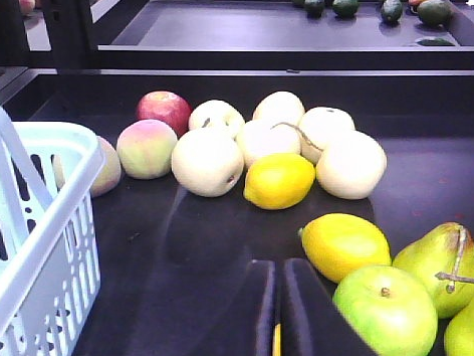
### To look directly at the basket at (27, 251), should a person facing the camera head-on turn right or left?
Right

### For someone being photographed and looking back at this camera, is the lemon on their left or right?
Left

